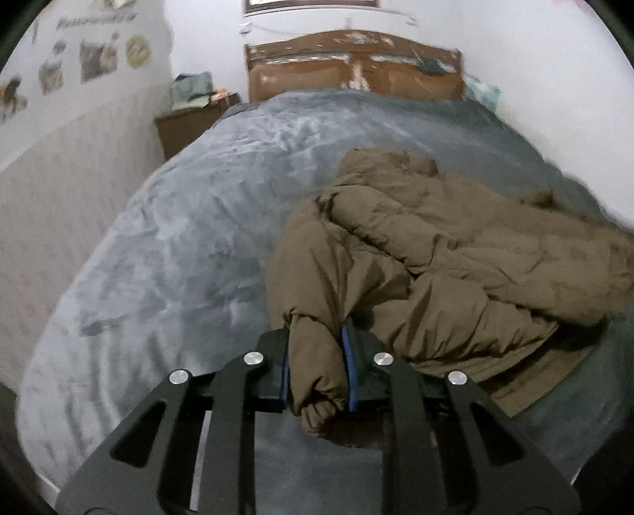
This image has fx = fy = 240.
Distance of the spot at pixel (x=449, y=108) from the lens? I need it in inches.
47.9in.
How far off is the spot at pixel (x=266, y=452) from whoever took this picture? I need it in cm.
Depth: 17.3cm.
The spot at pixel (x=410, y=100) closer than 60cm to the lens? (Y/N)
N
